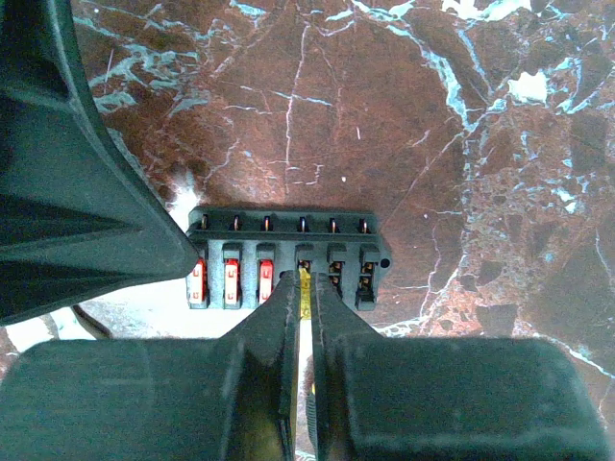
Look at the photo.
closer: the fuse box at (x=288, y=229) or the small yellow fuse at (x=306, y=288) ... The small yellow fuse.
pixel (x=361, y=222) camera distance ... 7.3 inches.
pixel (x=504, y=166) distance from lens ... 7.7 inches.
